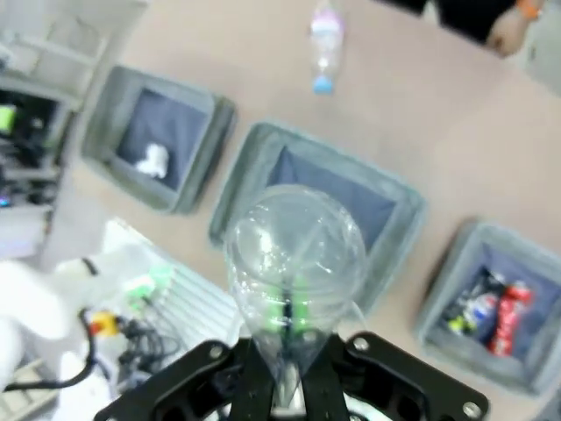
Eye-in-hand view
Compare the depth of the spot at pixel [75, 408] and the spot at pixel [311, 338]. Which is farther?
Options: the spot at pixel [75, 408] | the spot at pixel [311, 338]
the spot at pixel [75, 408]
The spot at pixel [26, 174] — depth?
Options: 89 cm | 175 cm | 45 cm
175 cm
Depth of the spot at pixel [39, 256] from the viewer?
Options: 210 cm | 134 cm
210 cm
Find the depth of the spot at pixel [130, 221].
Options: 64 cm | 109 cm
64 cm
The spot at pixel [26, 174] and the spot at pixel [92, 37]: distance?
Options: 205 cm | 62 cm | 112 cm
112 cm
